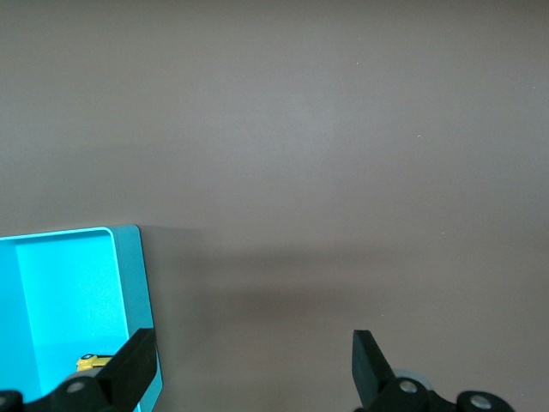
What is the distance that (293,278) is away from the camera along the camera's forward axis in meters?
0.564

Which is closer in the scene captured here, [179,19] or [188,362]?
[179,19]

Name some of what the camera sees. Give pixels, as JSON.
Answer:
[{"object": "yellow beetle car", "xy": [93, 363]}]

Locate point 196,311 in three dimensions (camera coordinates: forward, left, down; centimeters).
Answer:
(57.5, 13.9, 17.6)

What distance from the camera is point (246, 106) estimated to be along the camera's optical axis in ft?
1.765

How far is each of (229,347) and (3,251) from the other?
409 mm

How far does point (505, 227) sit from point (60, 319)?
0.778 metres

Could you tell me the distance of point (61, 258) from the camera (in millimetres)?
570

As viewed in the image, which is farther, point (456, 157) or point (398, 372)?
point (398, 372)

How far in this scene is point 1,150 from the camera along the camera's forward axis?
0.558 m

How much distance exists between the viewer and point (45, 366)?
0.589 m

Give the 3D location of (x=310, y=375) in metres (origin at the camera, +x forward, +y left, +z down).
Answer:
(0.580, -0.058, 0.291)

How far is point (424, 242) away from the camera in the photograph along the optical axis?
0.551 meters

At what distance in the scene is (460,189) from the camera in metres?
0.540

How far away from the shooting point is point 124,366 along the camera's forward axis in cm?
11.9

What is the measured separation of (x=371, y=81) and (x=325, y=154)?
13.6 centimetres

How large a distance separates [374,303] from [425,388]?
489 millimetres
